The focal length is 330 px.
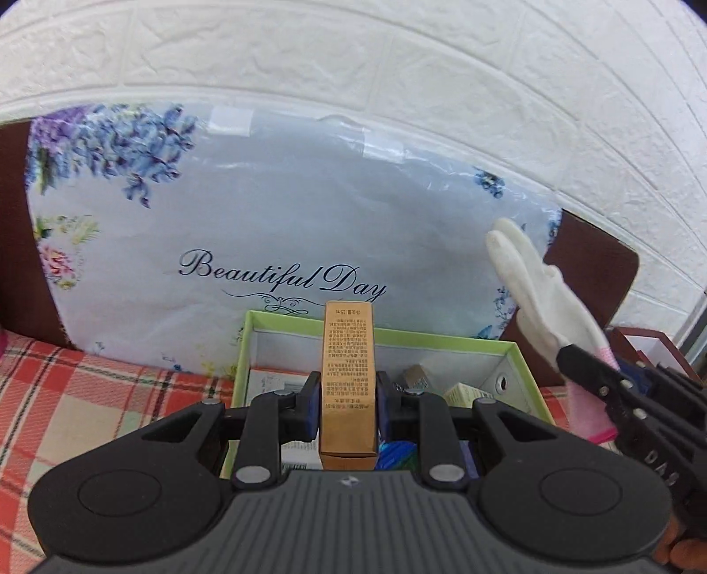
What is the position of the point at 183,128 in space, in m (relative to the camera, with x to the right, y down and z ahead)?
(-0.112, -0.116, 0.180)

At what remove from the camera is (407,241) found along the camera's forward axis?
0.255 metres

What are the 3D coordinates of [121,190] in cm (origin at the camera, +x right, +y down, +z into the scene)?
(-17.1, -8.1, 19.3)

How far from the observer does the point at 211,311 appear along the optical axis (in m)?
0.272

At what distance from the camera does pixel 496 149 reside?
9.43 inches

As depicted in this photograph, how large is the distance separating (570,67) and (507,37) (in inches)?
2.93

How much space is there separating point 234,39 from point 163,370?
0.315m

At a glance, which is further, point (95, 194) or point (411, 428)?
point (95, 194)

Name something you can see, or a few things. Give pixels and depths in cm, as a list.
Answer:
- tall gold carton (348, 371): 13.5 cm
- open green box (526, 375): 29.7 cm
- red plaid cloth (89, 398): 24.0 cm
- glove (530, 287): 17.2 cm

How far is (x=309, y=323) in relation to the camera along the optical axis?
28.3cm

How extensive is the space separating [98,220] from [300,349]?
0.215 metres

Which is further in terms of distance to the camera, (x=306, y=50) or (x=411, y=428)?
(x=306, y=50)

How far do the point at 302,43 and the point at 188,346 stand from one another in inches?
11.19

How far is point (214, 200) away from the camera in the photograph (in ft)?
0.701

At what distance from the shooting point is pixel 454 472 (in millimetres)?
60

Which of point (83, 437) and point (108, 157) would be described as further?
point (83, 437)

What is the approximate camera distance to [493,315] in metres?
0.318

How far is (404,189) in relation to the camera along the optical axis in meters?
0.230
